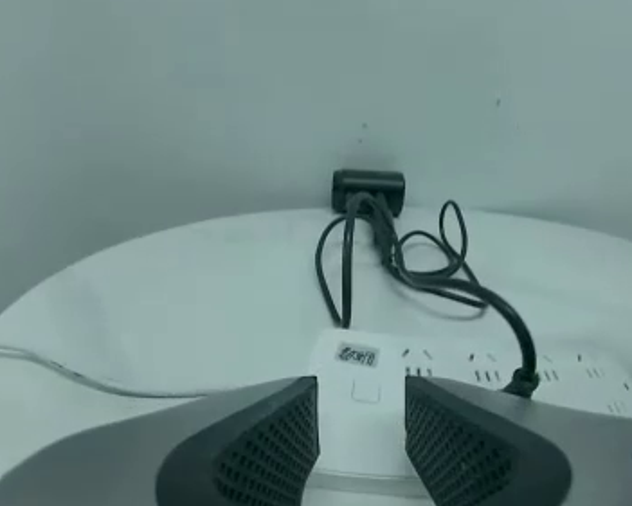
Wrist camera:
<question>How much extra depth does the table at <152, 310> have over the plug at <524, 382>?</question>
<answer>About 14.1 centimeters.</answer>
<question>Tell me how far into the scene pixel <429, 236> sits, measured from the camera.</question>
<answer>The camera is 34.1 centimeters from pixel <429, 236>.</answer>
<question>What's the camera depth reading for pixel <550, 143>?</question>
<answer>Depth: 38.7 centimeters.</answer>
